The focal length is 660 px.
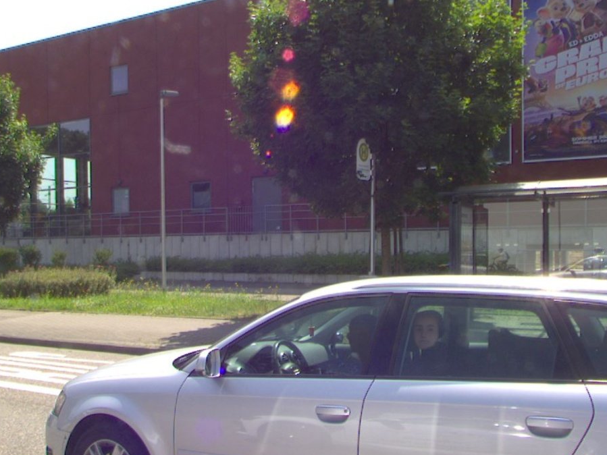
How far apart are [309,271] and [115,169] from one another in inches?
528

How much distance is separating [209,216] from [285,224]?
3914mm

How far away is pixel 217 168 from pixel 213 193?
1106 mm

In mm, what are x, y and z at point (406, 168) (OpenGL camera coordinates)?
(2049, 1132, -13693)

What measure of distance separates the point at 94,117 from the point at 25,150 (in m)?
12.4

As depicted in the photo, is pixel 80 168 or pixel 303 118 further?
pixel 80 168

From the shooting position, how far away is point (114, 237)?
30.3 metres

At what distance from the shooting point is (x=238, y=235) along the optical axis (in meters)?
29.3

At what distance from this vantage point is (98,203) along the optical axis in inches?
1299

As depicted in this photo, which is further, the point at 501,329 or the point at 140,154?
the point at 140,154

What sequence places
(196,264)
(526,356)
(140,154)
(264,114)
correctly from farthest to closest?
(140,154) → (196,264) → (264,114) → (526,356)

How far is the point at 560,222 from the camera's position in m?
23.6

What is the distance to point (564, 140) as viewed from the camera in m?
23.7

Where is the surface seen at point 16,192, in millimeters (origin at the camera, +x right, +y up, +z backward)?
(-9579, 1133, -21363)

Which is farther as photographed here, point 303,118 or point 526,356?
point 303,118

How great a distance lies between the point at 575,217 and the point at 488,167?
11.6 metres

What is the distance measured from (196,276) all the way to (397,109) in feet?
51.6

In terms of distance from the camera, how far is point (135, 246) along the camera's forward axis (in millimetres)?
29728

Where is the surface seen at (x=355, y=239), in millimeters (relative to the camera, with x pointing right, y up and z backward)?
(1893, -465, -25076)

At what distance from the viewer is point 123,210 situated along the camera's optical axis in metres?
32.4

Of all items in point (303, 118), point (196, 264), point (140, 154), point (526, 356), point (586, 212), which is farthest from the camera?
point (140, 154)

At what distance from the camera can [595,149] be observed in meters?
23.2

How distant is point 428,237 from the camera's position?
23.9 meters
